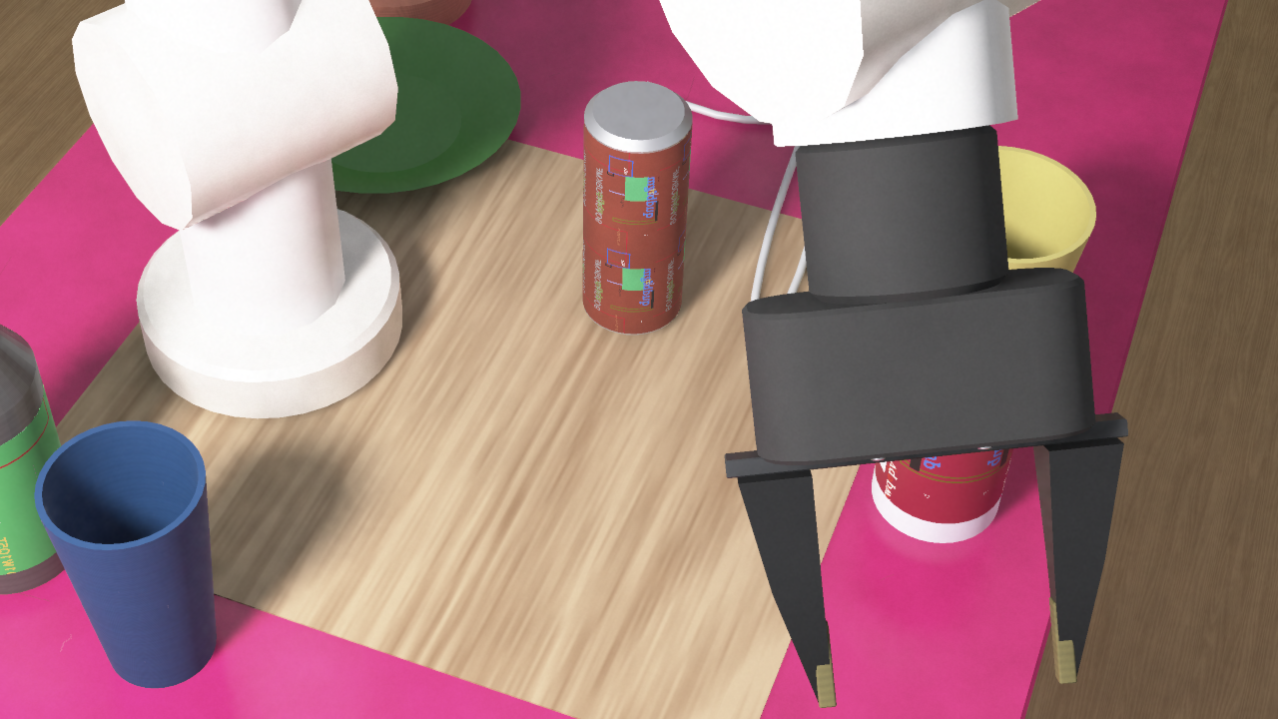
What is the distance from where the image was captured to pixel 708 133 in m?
1.139

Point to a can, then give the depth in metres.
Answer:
(635,206), 0.951 metres

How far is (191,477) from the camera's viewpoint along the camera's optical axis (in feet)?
2.704

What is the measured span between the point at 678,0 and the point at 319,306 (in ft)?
1.308

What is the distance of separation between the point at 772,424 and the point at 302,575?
36.4cm

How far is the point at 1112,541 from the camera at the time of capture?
1.985m

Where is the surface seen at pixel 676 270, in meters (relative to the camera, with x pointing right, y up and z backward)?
(0.019, 0.046, -0.999)

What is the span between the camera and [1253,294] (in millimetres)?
2241

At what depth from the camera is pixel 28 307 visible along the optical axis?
1.026m

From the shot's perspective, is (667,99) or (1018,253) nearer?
(667,99)

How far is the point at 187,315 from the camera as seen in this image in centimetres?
97.5

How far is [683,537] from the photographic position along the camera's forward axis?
0.930 metres

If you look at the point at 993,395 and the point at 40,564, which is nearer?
the point at 993,395

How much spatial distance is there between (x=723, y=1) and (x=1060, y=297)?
0.140 m

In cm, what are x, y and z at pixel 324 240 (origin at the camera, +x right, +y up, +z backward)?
(-15.4, 5.9, -94.9)

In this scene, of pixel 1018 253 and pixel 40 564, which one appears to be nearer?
pixel 40 564

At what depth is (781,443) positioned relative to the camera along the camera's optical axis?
0.615 m

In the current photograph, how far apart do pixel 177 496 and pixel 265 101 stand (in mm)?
178
